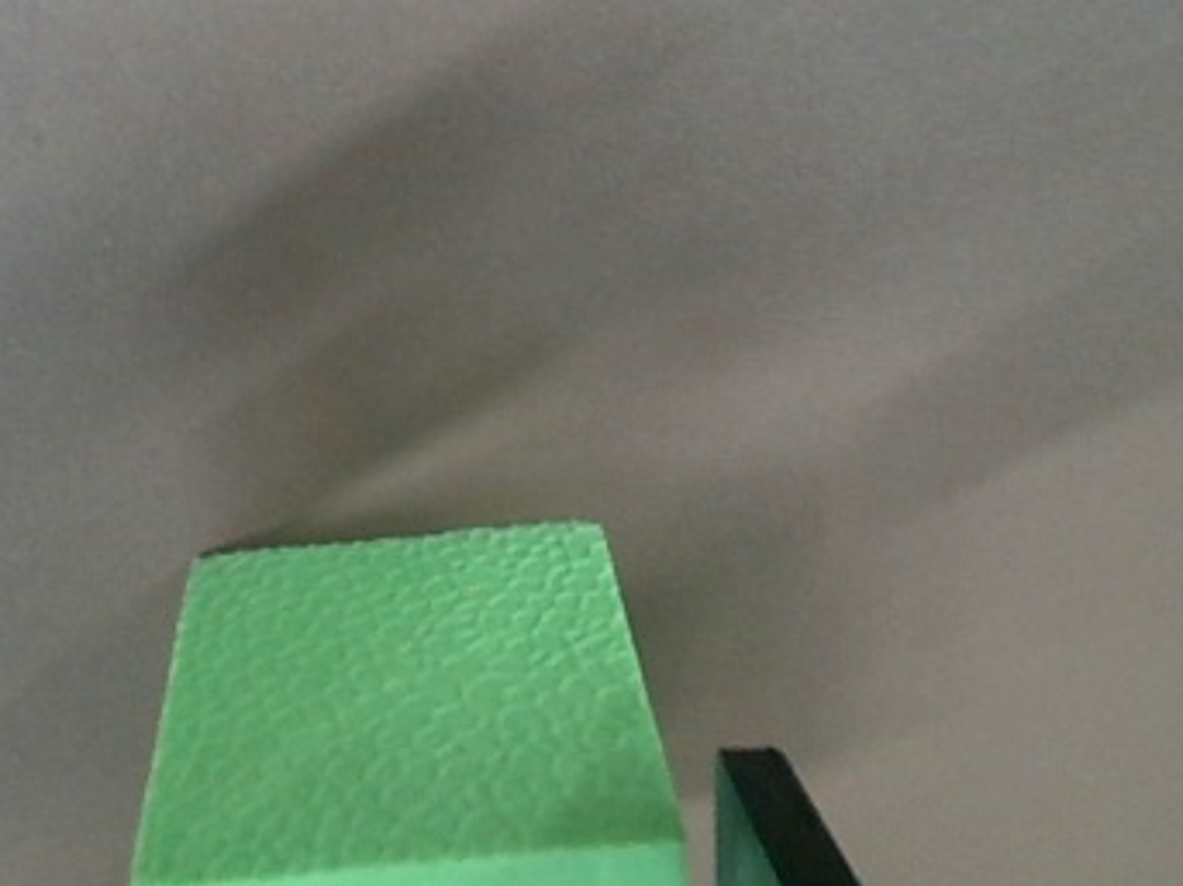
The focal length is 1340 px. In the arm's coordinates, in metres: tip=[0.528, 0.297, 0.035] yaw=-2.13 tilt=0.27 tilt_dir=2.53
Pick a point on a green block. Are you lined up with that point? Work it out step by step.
Green block: at (412, 863)
Spot straight below the gripper: (327, 770)
Error right in the image ~ 0.011 m
Error up in the image ~ 0.011 m (measured in the arm's xy plane; from this camera angle, the point appears below the landing spot)
Image right, in the arm's axes = (cos(yaw), sin(yaw)) = (cos(-2.13), sin(-2.13)) = (-0.531, -0.848)
Image up, in the arm's axes = (-sin(yaw), cos(yaw)) = (0.848, -0.531)
Move = error right * image right + error up * image up = 0.011 * (-0.531, -0.848) + 0.011 * (0.848, -0.531) = (0.003, -0.015) m
Target = tip + move = (0.528, 0.297) + (0.003, -0.015) = (0.531, 0.282) m
Length of the move = sqrt(0.003**2 + (-0.015)**2) = 0.015 m
Lined up (within 0.02 m)? 0.015 < 0.02, so yes
